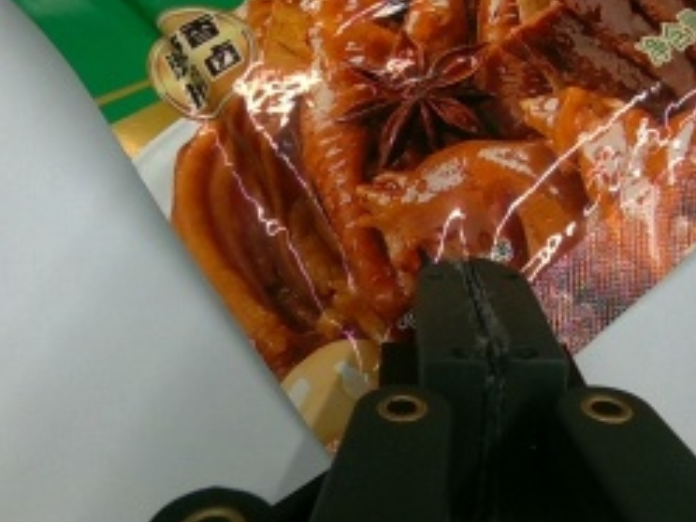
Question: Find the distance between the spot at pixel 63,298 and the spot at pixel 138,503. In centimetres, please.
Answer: 4.4cm

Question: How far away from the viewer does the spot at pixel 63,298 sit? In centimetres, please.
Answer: 12.9cm

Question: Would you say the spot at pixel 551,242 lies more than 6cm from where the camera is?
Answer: Yes

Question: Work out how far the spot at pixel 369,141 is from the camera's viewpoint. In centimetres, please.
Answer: 12.1cm

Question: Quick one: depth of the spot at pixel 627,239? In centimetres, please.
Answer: 11.4cm

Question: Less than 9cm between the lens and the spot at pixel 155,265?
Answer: No

